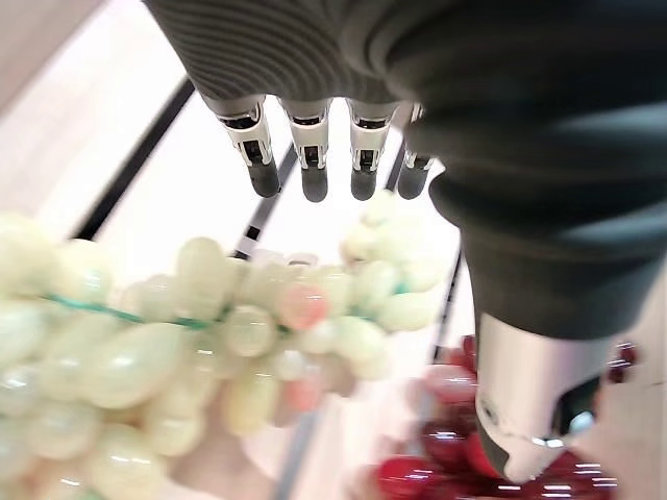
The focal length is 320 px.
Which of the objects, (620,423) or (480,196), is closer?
(480,196)

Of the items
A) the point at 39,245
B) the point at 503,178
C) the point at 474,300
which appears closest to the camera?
the point at 503,178

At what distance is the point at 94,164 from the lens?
0.17m

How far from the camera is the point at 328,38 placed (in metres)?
0.06

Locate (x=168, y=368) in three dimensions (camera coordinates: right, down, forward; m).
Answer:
(-0.064, 0.036, 0.120)

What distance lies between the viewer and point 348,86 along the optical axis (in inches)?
3.07

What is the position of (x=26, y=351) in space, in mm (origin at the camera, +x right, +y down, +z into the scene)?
(-104, 27, 106)

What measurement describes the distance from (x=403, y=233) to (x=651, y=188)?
152 millimetres

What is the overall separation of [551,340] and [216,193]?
185 mm

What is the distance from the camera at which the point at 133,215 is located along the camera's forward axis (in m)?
0.18

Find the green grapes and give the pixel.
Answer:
(210,343)

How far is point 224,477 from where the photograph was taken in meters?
0.16

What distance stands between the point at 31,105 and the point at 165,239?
0.306ft

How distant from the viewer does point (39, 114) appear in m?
0.17

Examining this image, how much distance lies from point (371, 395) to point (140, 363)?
124mm

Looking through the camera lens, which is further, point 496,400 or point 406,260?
point 406,260

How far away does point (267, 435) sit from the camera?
6.82 inches

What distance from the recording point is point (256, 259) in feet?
0.62
